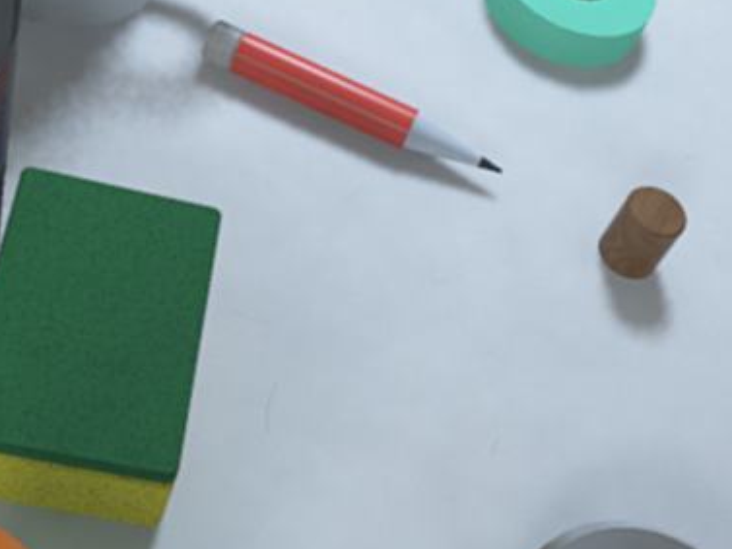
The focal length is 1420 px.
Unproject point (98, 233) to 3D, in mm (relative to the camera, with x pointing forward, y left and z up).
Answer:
(433, 81, 12)

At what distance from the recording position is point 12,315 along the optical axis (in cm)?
40.9

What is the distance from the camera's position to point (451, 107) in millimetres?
553

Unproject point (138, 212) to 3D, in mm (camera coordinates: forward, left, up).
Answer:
(441, 70, 19)

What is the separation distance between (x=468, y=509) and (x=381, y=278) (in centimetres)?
9.0

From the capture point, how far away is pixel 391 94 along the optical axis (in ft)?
1.801

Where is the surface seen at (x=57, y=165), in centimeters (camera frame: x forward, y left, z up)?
(48.8, 10.6, 3.7)

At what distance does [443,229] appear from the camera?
51.7cm

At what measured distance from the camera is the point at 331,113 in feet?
1.724

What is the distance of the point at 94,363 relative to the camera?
16.02 inches

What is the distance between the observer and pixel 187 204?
448 mm

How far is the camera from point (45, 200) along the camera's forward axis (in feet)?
1.425

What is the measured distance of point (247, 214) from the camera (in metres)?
0.497
